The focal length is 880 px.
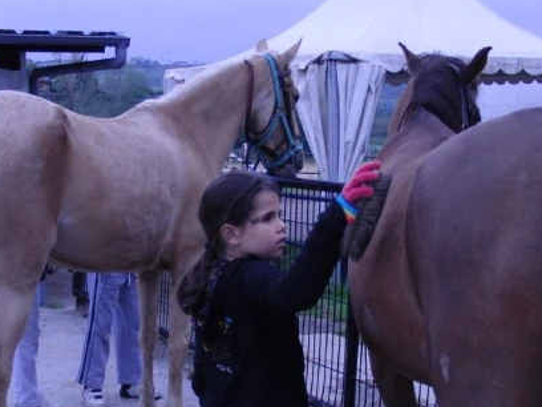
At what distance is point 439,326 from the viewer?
86.5 inches

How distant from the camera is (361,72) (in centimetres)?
1145

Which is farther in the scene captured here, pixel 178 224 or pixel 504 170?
pixel 178 224

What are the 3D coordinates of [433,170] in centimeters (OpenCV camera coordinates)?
(43, -8, 236)

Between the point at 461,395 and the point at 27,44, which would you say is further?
the point at 27,44

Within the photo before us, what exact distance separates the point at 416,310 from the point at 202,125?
2957mm

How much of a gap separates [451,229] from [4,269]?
8.14ft

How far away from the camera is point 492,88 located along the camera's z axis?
16923 millimetres

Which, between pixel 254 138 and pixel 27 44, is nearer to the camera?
pixel 254 138

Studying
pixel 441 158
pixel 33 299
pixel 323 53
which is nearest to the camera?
pixel 441 158

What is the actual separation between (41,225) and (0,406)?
2.93 feet

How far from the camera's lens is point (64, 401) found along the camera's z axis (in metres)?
5.81

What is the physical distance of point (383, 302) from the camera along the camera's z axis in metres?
2.57

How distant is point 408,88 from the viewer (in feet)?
11.6

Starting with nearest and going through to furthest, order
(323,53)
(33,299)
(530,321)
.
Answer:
(530,321)
(33,299)
(323,53)

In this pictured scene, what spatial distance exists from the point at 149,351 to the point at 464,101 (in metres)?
2.68

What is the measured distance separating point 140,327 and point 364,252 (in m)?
3.24

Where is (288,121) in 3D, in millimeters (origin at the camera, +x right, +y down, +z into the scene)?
(107, -490, 5355)

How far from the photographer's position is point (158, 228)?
468cm

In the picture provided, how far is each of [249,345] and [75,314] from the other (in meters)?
6.27

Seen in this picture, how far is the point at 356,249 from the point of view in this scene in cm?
234

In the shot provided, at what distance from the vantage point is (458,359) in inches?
83.7

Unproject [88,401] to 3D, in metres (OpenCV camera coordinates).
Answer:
(-1.20, 1.29, 5.64)
